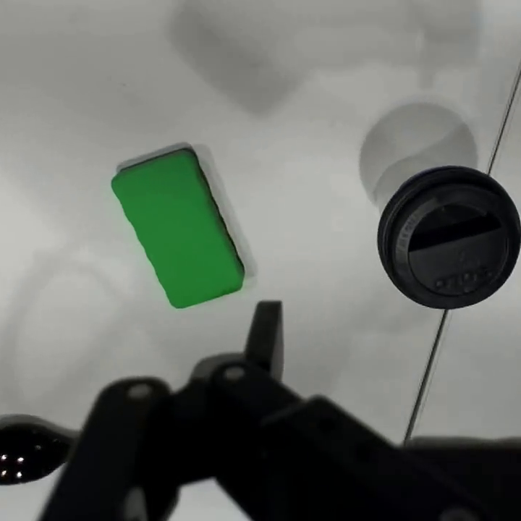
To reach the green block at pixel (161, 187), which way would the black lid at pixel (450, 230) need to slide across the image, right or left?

Left

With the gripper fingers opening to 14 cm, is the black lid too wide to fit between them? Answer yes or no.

No

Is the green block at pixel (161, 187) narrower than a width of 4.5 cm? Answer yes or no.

No

